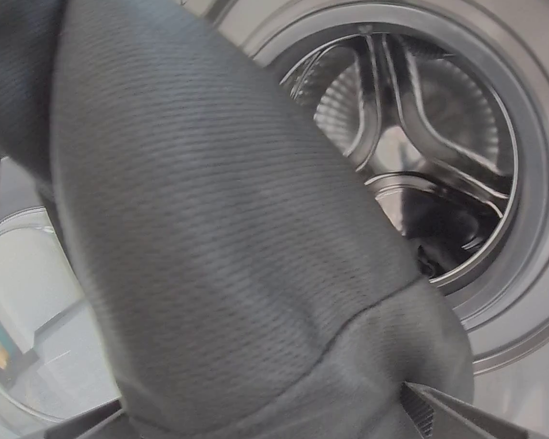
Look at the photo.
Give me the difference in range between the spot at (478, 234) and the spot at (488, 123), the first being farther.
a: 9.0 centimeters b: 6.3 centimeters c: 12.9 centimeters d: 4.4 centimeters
b
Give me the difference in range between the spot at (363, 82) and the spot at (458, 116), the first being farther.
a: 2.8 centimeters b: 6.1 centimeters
b
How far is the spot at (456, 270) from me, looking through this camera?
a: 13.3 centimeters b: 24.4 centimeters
b
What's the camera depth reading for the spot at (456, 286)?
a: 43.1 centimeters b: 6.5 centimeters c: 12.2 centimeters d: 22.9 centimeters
d
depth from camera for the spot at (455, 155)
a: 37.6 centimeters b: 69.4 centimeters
a
